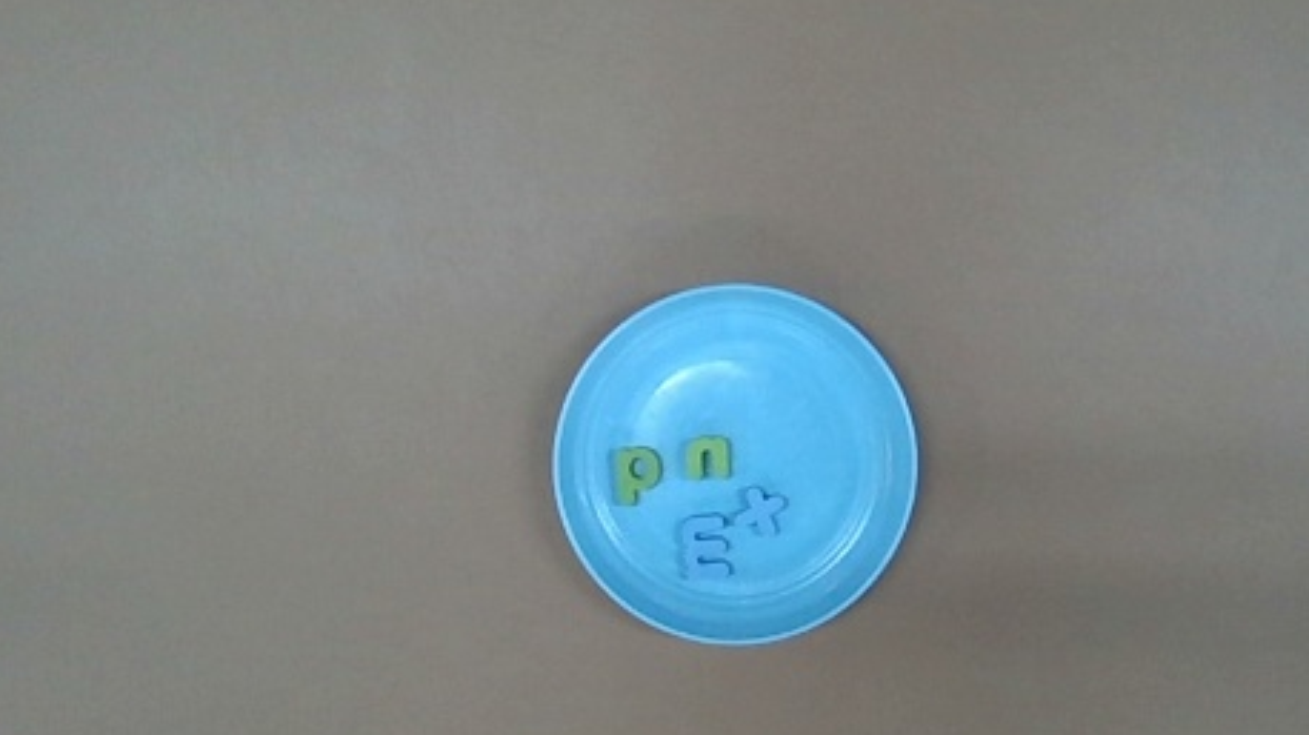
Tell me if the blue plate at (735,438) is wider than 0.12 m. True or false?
True
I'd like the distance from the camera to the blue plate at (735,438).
About 0.628 m
